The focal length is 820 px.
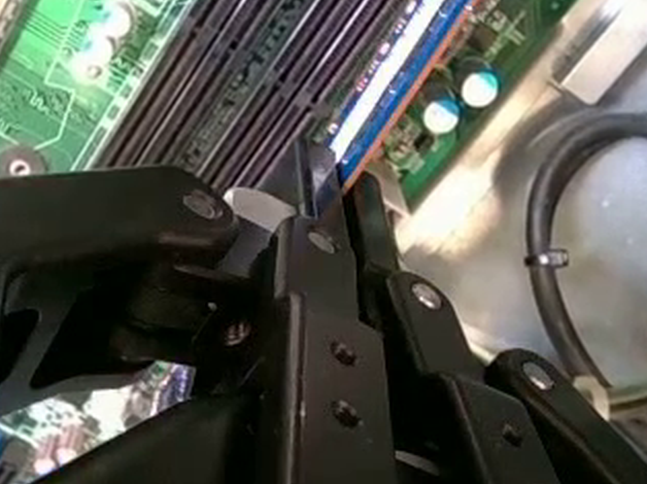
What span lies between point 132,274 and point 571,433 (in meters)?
0.06

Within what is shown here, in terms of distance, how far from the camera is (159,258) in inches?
3.94

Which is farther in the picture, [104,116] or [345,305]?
[104,116]

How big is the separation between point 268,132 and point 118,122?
0.108ft

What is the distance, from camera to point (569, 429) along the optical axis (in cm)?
10.7

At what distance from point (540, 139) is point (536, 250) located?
2.7cm

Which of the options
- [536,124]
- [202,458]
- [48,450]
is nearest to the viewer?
[202,458]

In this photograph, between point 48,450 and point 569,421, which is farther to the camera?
point 48,450

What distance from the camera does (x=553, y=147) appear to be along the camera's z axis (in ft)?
0.64

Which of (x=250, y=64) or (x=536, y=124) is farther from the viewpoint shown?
(x=536, y=124)

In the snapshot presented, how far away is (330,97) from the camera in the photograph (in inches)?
6.86

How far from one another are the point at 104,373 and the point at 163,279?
1.4cm

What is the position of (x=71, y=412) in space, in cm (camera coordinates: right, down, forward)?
(-6.8, 4.6, 21.7)

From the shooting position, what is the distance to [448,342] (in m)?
0.12

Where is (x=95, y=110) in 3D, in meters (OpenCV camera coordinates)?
(-0.050, -0.029, 0.178)

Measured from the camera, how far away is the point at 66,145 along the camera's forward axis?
0.18m

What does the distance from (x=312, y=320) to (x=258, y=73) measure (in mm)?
90

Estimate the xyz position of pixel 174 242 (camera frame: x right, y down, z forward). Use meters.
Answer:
(-0.018, 0.000, 0.100)

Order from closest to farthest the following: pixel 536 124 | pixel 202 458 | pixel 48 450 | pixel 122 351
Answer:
pixel 202 458 < pixel 122 351 < pixel 536 124 < pixel 48 450

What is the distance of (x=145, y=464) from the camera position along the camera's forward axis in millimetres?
74

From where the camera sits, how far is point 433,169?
0.19 metres

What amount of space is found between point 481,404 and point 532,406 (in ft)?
0.06

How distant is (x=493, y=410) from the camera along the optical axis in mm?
97
